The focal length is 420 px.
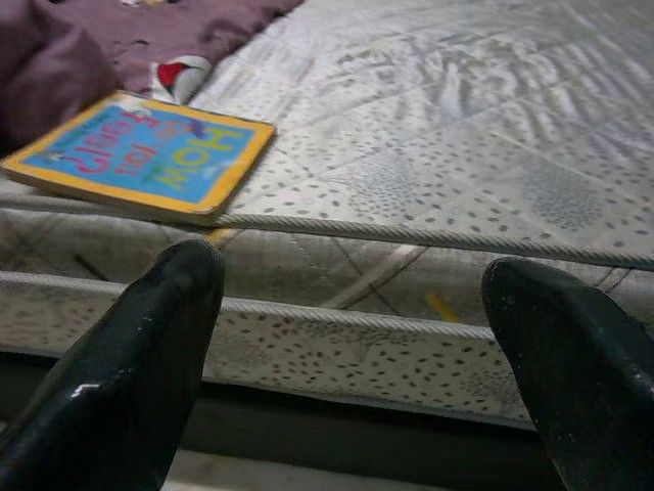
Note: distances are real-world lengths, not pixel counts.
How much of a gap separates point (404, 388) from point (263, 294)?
0.17m

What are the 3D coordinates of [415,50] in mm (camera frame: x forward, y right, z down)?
(644, 136, -307)

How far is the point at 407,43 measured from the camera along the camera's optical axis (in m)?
0.67

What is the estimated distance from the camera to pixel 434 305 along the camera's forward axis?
32.3cm

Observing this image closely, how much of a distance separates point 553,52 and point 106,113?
25.23 inches

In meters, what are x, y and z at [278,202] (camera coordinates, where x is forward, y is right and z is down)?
(0.355, -0.043, -0.039)

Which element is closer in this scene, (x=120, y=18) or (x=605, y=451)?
(x=605, y=451)

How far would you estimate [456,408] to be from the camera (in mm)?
415

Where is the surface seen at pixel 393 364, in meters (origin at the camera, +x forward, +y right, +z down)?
(0.373, 0.059, 0.105)

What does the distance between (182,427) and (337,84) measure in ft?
1.74

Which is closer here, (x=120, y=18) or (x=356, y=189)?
(x=356, y=189)

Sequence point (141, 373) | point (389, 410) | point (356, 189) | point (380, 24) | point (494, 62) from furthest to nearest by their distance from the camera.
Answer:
point (380, 24)
point (494, 62)
point (389, 410)
point (356, 189)
point (141, 373)

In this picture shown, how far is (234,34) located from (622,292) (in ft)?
2.02

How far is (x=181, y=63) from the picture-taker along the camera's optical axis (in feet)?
1.68

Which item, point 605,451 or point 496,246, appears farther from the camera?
point 496,246

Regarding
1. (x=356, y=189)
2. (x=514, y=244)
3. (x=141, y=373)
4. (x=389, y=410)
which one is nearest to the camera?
(x=141, y=373)

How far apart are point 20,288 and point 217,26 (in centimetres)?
46.1

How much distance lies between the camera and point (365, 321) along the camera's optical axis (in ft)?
1.11

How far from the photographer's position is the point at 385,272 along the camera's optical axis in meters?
0.32

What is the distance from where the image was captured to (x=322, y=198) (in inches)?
14.04

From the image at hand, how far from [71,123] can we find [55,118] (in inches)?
0.64

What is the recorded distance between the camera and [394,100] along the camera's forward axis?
1.657 ft

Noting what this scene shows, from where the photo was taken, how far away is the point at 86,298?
1.216ft
